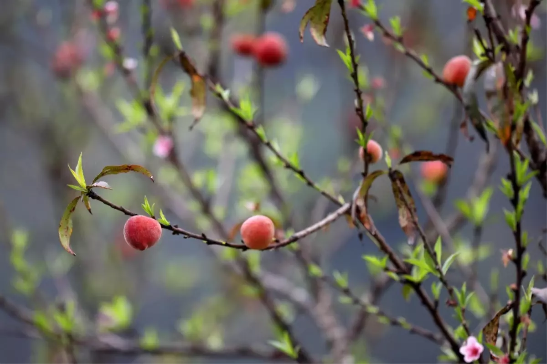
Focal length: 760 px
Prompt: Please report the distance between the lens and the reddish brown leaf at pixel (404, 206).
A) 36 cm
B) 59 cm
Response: B

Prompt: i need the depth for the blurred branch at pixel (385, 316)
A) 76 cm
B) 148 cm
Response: A

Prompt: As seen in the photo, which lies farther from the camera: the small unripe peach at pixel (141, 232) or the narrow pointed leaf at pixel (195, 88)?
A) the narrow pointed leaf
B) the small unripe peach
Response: A

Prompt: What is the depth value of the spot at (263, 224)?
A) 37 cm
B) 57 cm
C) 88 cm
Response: B

